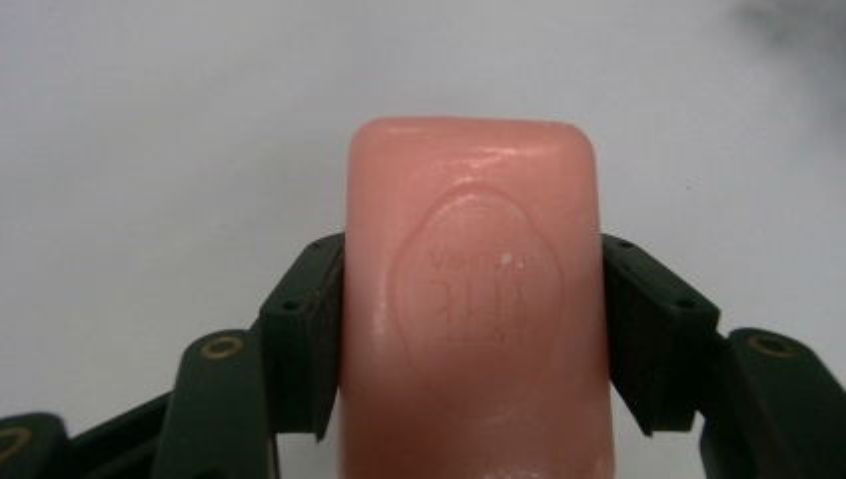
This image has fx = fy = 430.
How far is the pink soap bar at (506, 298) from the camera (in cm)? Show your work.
True size ≈ 4.8 cm
Edges: (346, 298), (601, 298)
Size in pixels = 601 − 346 = 255 px
Depth = focal length × true size ÷ size in pixels = 430 × 4.8 ÷ 255 = 8.1 cm
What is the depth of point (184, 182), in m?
0.152
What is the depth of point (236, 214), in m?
0.151
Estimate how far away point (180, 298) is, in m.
0.143
